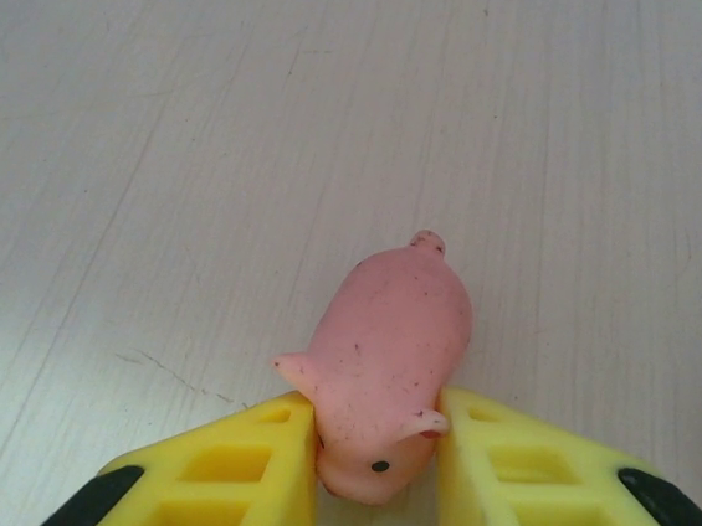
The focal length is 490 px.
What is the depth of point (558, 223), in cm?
12.0
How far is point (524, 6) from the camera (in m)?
0.15
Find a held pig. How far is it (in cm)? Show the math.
Position in the image: (385, 359)
Opposite edges: (318, 449), (462, 283)
Apparent span = √((462 - 318)² + (449 - 283)²) = 220 px
True span ≈ 4.0 cm
Distance = focal length × true span / apparent span = 490 × 4.0 / 220 = 8.9 cm
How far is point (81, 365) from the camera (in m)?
0.11
